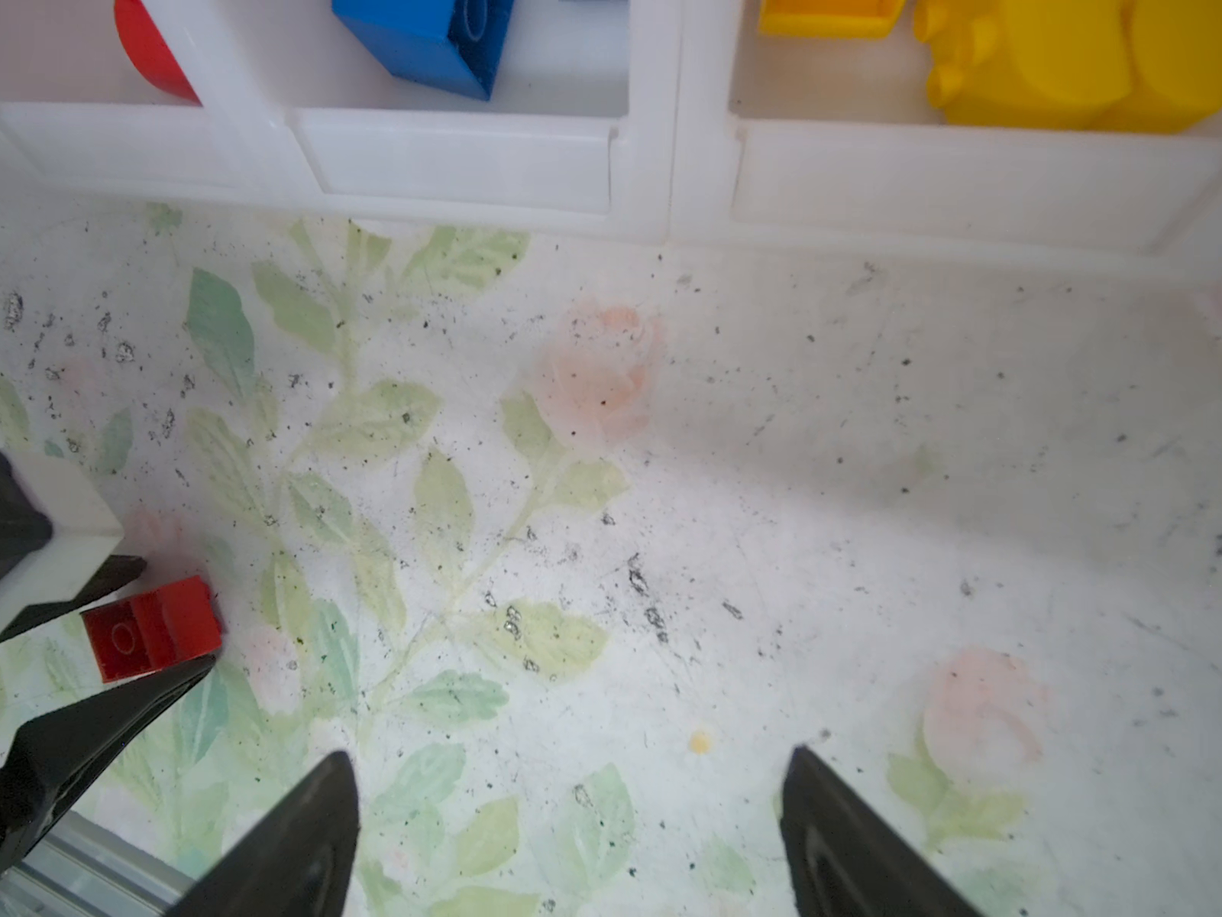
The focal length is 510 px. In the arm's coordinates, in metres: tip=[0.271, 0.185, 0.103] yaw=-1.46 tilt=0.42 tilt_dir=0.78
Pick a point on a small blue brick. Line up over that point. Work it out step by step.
Small blue brick: pixel (432, 40)
Going straight down, the gripper lands at: (645, 585)
Offset right in the picture ≈ -0.059 m
Offset up in the picture ≈ 0.157 m
Picture right, in the arm's axes = (cos(yaw), sin(yaw)) = (cos(-1.46), sin(-1.46)) = (0.111, -0.994)
Picture up, in the arm's axes = (-sin(yaw), cos(yaw)) = (0.994, 0.111)
Move = offset right * picture right + offset up * picture up = -0.059 * (0.111, -0.994) + 0.157 * (0.994, 0.111) = (0.150, 0.076) m
New position = tip + move = (0.271, 0.185) + (0.150, 0.076) = (0.421, 0.261) m
Length of the move = sqrt(0.150^2 + 0.076^2) = 0.168 m
Lined up to begin with (within 0.02 m)? 0.168 >= 0.02, so no
